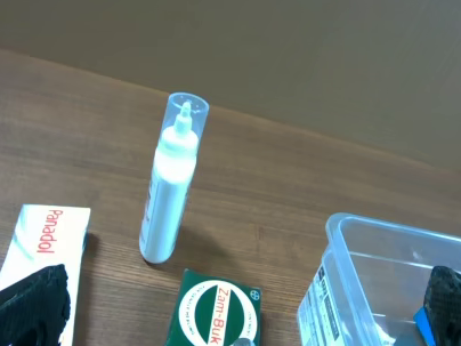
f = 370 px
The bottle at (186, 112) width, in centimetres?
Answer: 3
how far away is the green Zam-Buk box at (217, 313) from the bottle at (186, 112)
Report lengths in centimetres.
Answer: 14
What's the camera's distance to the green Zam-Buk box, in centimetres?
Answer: 25
